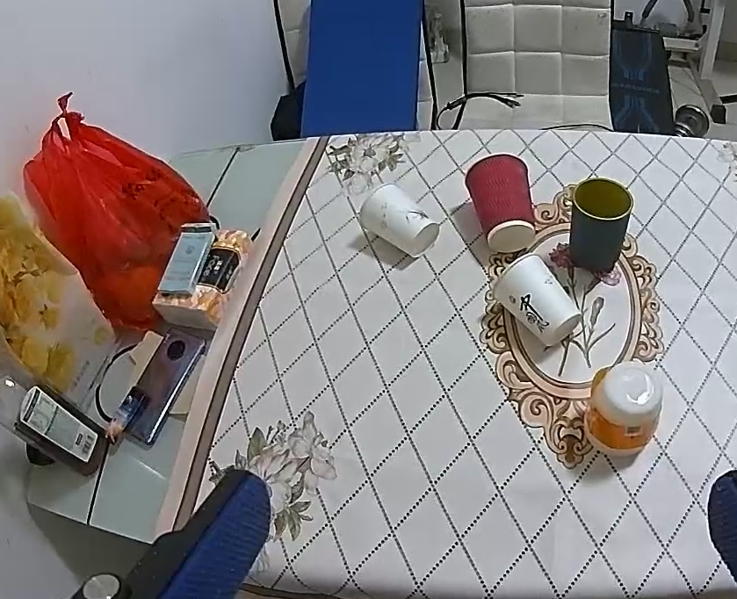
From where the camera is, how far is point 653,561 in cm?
42.4

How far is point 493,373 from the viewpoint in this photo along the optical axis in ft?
1.943

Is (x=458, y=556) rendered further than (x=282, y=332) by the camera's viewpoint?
No

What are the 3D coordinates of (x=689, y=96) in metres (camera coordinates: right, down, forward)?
(1.358, -0.923, 1.937)

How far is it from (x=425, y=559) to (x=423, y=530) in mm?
30

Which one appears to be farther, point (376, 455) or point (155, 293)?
point (155, 293)

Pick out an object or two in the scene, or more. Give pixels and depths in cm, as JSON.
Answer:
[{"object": "dark green cup", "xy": [601, 224], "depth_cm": 56.6}, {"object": "tablecloth", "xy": [703, 334], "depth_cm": 55.3}]

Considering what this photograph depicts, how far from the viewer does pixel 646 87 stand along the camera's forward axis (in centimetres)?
173.7

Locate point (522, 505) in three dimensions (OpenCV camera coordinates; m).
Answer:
(0.148, 0.208, 0.496)

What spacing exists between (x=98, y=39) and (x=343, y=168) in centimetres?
49.7

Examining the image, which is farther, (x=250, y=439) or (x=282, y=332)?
(x=282, y=332)

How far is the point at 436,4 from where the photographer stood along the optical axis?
211.5 centimetres

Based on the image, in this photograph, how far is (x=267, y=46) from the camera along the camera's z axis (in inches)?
53.01

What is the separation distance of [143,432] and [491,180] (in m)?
0.557

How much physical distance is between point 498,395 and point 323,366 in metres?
0.212

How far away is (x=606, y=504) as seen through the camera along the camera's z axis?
47.3 centimetres

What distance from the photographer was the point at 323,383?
0.636 meters

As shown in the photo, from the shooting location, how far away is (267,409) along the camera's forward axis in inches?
24.86
